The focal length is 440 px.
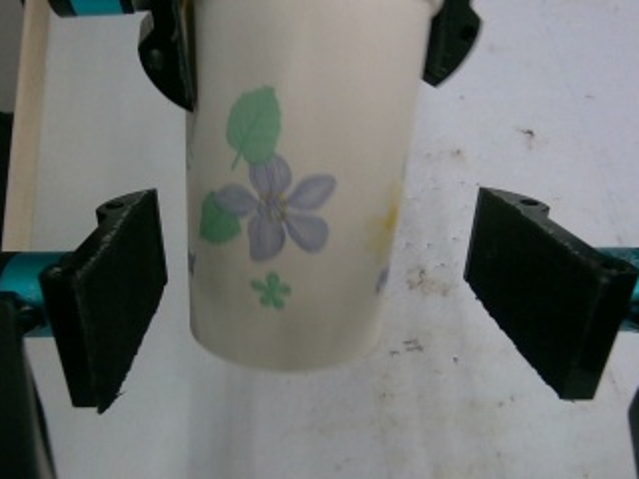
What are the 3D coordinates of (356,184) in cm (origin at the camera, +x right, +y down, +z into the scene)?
(0.7, -1.0, 8.2)

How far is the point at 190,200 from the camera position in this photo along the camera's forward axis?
8.8 centimetres

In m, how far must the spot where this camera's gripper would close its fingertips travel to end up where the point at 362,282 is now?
0.023

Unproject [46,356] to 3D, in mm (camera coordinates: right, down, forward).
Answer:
(-108, 46, 162)

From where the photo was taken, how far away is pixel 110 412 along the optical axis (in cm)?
16.1

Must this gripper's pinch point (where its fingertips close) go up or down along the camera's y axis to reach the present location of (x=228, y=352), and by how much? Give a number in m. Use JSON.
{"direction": "down", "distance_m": 0.018}

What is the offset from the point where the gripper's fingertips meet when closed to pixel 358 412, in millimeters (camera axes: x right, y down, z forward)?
(17, 66, 72)

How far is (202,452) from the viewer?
0.542 feet

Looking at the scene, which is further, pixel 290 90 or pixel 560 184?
pixel 560 184

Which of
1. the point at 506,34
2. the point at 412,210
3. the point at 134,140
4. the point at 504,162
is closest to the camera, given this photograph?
the point at 134,140

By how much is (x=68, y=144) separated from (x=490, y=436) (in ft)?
0.758

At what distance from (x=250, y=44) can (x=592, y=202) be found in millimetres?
246

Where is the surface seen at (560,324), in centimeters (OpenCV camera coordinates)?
(4.0, 1.4, 7.5)

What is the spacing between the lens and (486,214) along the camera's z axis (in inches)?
3.57

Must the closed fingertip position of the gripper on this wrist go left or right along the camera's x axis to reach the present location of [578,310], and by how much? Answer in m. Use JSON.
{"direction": "right", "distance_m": 0.042}

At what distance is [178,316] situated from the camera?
179mm

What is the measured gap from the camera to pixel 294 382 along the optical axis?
0.182m

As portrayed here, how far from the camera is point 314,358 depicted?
9.4 centimetres

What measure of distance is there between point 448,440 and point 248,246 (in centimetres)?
15.3

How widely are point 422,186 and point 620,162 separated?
0.428 feet

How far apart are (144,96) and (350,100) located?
169 mm

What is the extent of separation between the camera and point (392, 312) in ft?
0.667

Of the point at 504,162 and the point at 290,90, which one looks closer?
the point at 290,90

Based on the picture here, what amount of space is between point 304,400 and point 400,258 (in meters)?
0.080

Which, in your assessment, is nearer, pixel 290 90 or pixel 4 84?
pixel 290 90

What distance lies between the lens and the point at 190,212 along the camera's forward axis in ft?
0.293

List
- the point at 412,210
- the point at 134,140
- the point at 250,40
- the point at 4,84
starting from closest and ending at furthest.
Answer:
the point at 250,40 < the point at 134,140 < the point at 412,210 < the point at 4,84
